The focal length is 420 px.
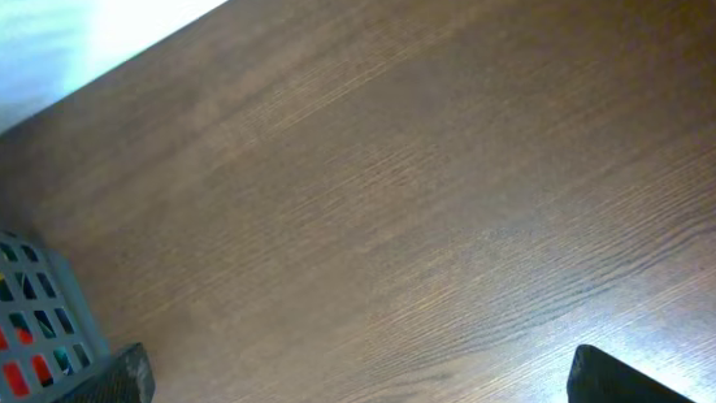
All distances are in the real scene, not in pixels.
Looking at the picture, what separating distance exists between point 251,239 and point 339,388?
6.26 inches

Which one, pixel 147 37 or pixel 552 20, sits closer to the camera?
pixel 552 20

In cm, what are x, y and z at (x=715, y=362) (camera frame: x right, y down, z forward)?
(30.1, 13.5, 34.6)

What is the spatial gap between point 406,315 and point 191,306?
0.20 metres

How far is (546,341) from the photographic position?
0.36 m

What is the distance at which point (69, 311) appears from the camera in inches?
15.50

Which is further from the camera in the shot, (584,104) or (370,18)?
(370,18)

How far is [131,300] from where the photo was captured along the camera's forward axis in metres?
0.41

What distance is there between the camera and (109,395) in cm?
7.9

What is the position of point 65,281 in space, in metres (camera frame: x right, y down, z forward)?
(-0.285, 0.078, 0.408)

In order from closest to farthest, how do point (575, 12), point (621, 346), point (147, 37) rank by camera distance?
point (621, 346) → point (575, 12) → point (147, 37)

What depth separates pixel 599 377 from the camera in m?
0.08

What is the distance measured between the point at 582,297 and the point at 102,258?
45.4 cm

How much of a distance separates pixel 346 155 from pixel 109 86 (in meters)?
0.26

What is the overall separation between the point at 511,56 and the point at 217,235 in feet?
1.06

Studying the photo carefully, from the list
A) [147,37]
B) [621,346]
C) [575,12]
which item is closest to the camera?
[621,346]

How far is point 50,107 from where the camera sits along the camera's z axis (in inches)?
17.27

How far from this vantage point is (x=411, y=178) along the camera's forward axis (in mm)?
390

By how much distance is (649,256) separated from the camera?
36.0cm

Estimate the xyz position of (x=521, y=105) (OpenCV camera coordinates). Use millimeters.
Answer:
(150, -87, 385)

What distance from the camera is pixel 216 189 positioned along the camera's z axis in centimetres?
41.0

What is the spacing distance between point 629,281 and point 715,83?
0.19 m
